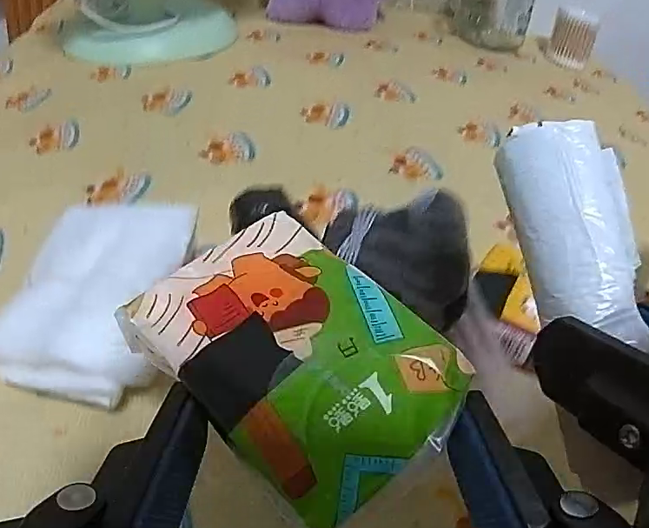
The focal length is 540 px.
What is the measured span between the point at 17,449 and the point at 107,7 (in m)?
0.432

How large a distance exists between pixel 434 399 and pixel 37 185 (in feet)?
0.856

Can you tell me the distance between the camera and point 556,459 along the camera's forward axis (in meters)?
0.185

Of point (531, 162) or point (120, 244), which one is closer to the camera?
point (531, 162)

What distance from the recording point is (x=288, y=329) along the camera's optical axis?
11.4 cm

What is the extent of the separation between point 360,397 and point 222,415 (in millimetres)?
27

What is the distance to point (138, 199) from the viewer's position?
274 mm

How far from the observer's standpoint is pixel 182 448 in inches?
3.80

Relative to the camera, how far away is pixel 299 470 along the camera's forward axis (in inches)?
3.70

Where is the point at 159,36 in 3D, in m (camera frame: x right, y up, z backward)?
(-0.144, 0.197, -0.422)

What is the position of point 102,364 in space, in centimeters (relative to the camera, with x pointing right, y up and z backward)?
(-7.2, -3.3, -16.1)

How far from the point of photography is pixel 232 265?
0.125 metres

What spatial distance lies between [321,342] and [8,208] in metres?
0.229

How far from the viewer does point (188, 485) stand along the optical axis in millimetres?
99

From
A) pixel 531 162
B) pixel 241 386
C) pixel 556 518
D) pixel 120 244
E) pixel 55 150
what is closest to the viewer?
pixel 556 518

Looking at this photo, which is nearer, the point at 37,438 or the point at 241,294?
the point at 241,294

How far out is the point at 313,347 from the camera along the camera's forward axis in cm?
11.1

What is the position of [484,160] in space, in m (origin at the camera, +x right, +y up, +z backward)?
(0.110, 0.071, -0.352)

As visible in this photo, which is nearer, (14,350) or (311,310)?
(311,310)

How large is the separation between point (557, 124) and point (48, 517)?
0.136m

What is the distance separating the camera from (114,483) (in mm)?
82

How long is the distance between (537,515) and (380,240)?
0.128m

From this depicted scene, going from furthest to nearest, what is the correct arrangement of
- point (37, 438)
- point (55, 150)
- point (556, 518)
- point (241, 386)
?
1. point (55, 150)
2. point (37, 438)
3. point (241, 386)
4. point (556, 518)
